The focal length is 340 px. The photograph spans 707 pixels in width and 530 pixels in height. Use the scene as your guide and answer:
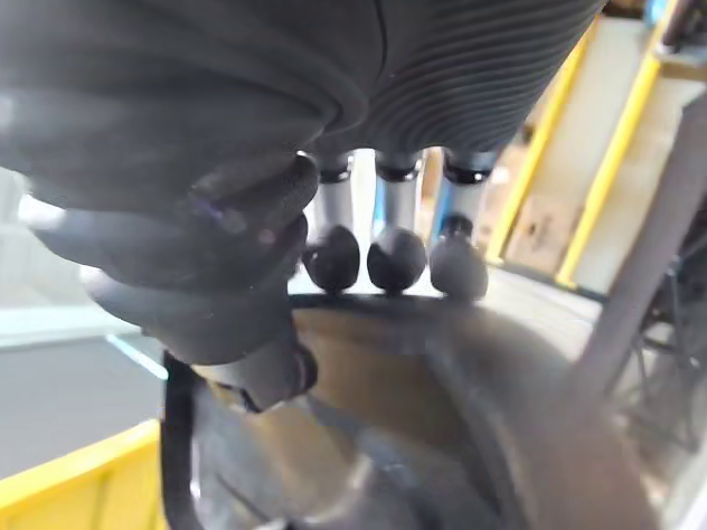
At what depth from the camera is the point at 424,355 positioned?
84 mm

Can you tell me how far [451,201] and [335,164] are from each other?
0.042 meters

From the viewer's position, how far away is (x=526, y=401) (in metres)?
0.075

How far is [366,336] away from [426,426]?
27 mm

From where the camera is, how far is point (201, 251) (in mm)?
54

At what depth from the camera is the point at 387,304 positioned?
95 mm

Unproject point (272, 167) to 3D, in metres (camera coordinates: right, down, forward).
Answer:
(-0.013, -0.016, 0.056)

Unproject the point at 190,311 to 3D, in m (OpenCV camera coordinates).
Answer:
(-0.029, 0.008, 0.060)

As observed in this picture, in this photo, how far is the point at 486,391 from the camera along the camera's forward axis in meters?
0.076

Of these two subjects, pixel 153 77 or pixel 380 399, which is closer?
pixel 153 77

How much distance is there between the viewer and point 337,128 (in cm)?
6.8

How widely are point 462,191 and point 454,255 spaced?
0.075 ft

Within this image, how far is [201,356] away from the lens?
67 millimetres

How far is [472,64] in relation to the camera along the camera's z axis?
64 mm

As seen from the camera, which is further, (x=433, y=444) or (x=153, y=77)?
(x=433, y=444)

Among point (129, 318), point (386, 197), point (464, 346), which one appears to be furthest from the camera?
point (386, 197)

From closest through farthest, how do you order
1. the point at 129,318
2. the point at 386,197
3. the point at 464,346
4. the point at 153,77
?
the point at 153,77, the point at 129,318, the point at 464,346, the point at 386,197

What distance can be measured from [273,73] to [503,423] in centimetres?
7.8

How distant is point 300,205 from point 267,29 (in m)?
0.029

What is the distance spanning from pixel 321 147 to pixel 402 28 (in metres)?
0.051

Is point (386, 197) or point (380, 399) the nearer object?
point (380, 399)

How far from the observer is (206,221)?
52 millimetres

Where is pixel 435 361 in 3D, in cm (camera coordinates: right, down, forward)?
(2.0, 2.4, 8.3)
